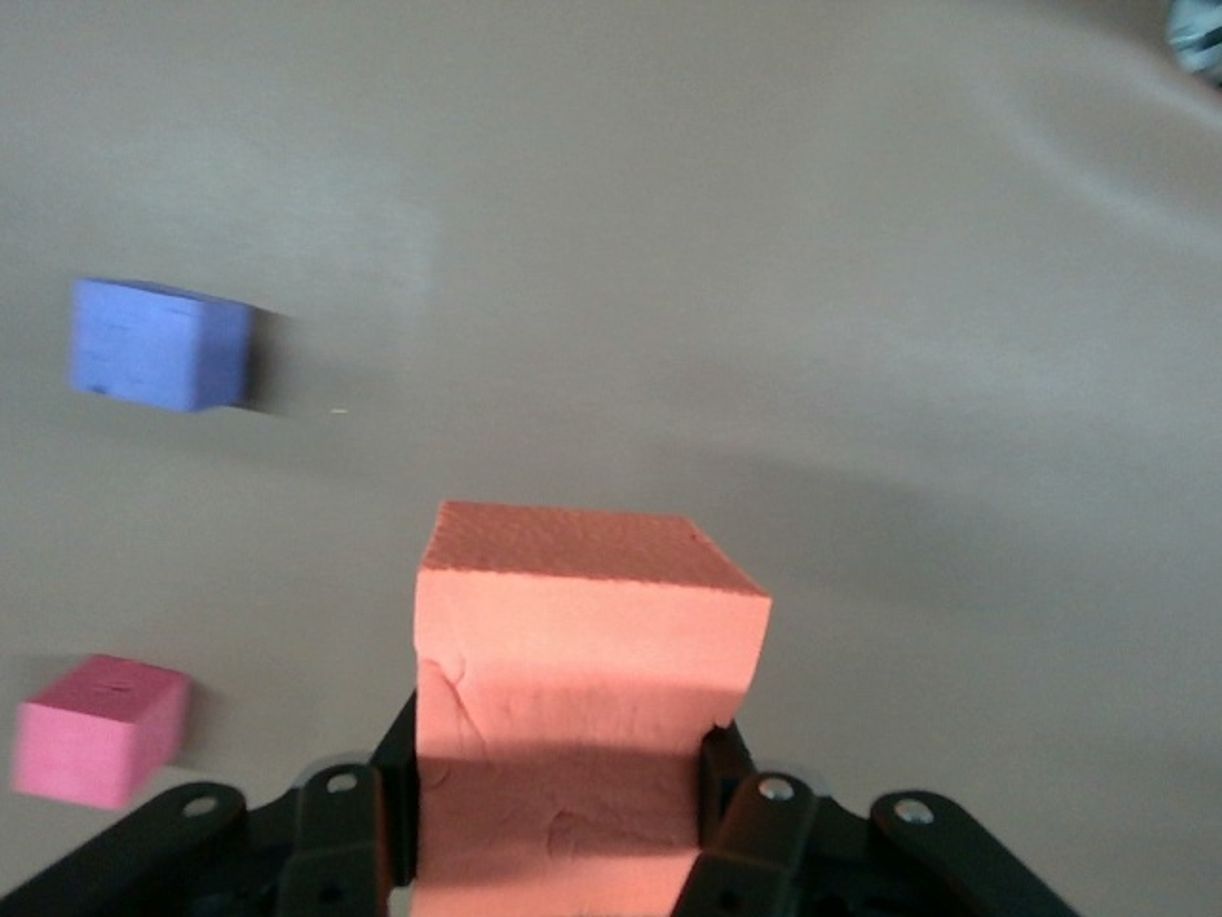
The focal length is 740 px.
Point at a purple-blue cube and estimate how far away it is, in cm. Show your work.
Position in the image: (163, 344)
Edges: (152, 405), (175, 291)
Size in pixels = sqrt((175 - 152)^2 + (405 - 291)^2) = 116 px
Actual size: about 6.1 cm
Distance = focal length * actual size / size in pixels = 740 * 6.1 / 116 = 38.9 cm
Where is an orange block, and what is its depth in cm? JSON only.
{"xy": [583, 648], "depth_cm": 12.1}
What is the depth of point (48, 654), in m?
0.470
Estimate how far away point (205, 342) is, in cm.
39.0
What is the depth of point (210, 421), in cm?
44.4
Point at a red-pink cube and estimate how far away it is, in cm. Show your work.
Position in the image: (102, 726)
Edges: (84, 804), (113, 658)
Size in pixels = sqrt((113 - 84)^2 + (804 - 658)^2) = 149 px
Actual size: about 8.4 cm
Distance = focal length * actual size / size in pixels = 740 * 8.4 / 149 = 41.7 cm
